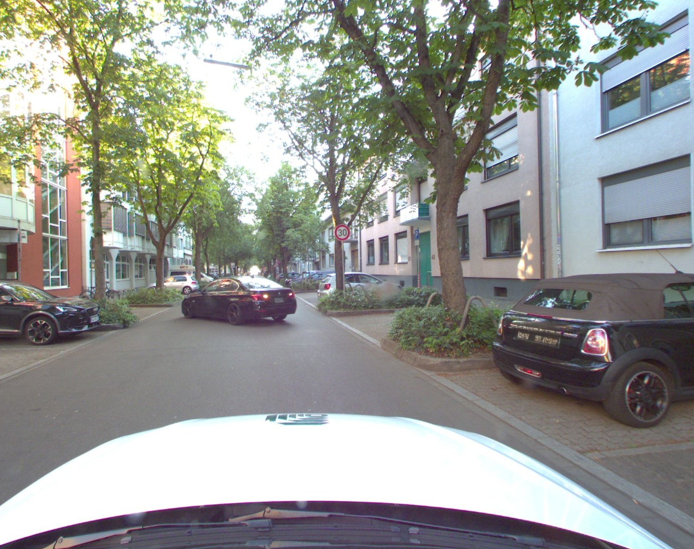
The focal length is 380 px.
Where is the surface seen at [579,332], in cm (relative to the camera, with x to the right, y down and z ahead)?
(231, 58, 428)

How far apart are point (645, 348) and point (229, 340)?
694 cm

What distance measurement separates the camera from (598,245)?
11283 mm

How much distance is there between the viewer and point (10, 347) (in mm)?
7589

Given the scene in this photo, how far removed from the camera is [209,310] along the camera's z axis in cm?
1190

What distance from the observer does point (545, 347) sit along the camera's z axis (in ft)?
15.1

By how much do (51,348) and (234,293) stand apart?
4763 mm

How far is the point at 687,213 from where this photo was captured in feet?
30.8

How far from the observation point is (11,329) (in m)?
7.79

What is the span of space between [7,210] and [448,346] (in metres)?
16.5

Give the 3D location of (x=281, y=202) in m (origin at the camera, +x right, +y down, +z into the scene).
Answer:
(-6.72, -7.06, 37.17)

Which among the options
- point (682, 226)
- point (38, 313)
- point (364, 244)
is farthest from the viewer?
point (364, 244)

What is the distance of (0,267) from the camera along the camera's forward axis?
599 inches

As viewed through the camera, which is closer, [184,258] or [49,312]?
[49,312]

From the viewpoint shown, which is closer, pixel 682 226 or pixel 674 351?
pixel 674 351

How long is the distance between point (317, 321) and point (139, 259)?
28.7 metres

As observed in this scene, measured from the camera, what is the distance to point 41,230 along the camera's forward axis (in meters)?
17.3

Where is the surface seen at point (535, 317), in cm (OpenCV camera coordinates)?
(210, 49, 474)

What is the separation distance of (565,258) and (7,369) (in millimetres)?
13987

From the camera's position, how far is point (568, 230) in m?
12.2

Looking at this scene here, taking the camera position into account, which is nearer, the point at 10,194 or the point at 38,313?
the point at 38,313

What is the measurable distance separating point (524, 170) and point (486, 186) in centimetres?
210

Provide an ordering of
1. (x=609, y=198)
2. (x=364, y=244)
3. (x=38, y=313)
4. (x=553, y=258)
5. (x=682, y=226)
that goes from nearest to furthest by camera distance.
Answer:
1. (x=38, y=313)
2. (x=682, y=226)
3. (x=609, y=198)
4. (x=553, y=258)
5. (x=364, y=244)
